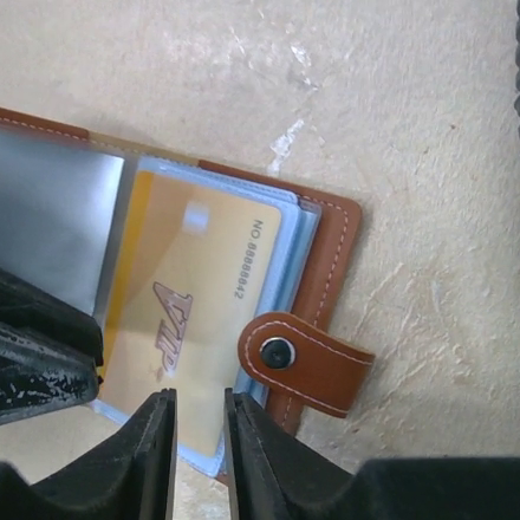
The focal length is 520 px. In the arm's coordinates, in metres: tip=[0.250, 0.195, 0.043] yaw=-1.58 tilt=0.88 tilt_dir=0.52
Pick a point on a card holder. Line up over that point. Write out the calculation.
Card holder: at (318, 378)
Where the gripper would land: (230, 369)
Error right in the picture ~ 0.031 m
Error up in the picture ~ 0.003 m
Picture right, in the arm's axes = (cos(yaw), sin(yaw)) = (cos(-1.58), sin(-1.58)) = (-0.009, -1.000)
Picture up, in the arm's axes = (-sin(yaw), cos(yaw)) = (1.000, -0.009)
Move = error right * picture right + error up * picture up = 0.031 * (-0.009, -1.000) + 0.003 * (1.000, -0.009) = (0.003, -0.031) m
Target = tip + move = (0.250, 0.195) + (0.003, -0.031) = (0.253, 0.164) m
Length of the move = sqrt(0.003**2 + (-0.031)**2) = 0.031 m
Already lined up (within 0.02 m)? 0.031 >= 0.02, so no
